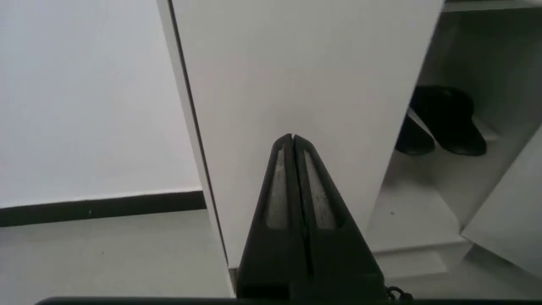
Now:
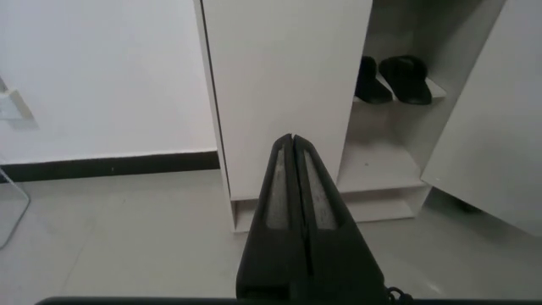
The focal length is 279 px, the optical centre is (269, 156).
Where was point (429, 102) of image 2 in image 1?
[483, 153]
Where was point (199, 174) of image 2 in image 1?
[190, 215]
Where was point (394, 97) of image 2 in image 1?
[436, 144]
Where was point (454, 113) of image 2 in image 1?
[517, 167]
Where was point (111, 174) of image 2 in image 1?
[88, 216]
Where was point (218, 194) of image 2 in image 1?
[212, 243]
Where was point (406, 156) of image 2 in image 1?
[440, 202]
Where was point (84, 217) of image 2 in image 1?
[51, 275]
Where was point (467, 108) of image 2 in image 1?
[539, 162]
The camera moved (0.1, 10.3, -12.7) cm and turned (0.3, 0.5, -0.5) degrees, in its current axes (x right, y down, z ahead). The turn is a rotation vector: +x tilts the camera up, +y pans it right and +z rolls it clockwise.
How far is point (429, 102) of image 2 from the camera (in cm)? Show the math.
Same point in image 1: (483, 153)
Lens distortion: small
Without the rotation = (483, 153) rotated by (-0.3, -0.5, 0.5) degrees = (479, 156)
Shift in y = 156 - 102 = 54 px
Pixels from centre = 156 - 156 = 0 px
Depth = (focal length * move down - pixels from centre * move ahead) / shift = (279 * 10.3 - 0 * (-12.7)) / 54 = (2873.7 - 0) / 54 = 2873.7 / 54 = 53.2 cm
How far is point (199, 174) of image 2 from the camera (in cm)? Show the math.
Same point in image 1: (190, 215)
Lens distortion: small
Without the rotation = (190, 215) rotated by (-0.3, -0.5, 0.5) degrees = (187, 216)
Shift in y = 216 - 174 = 42 px
Pixels from centre = 216 - 156 = 60 px
Depth = (focal length * move down - pixels from centre * move ahead) / shift = (279 * 10.3 - 60 * (-12.7)) / 42 = (2873.7 - (-762)) / 42 = 3635.7 / 42 = 86.6 cm
